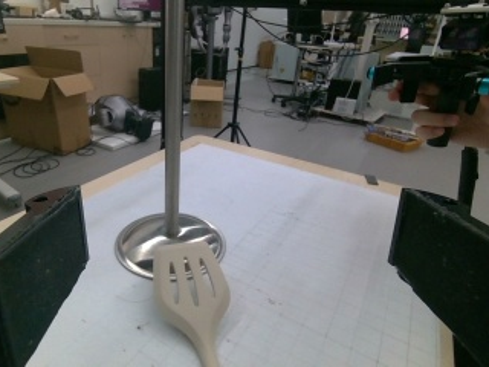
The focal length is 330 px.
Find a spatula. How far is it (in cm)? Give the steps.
Location: (190, 283)
Endpoints: (159, 308), (229, 302)
Apparent size = sqrt((229 - 159)**2 + (308 - 302)**2) = 70 px
Real size ~ 7.2 cm
Depth = focal length * real size / apparent size = 330 * 7.2 / 70 = 33.9 cm
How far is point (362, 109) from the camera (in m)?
3.48
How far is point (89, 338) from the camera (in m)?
0.32
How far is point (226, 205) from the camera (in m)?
0.55
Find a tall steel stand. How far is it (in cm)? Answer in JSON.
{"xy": [170, 228], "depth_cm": 44.0}
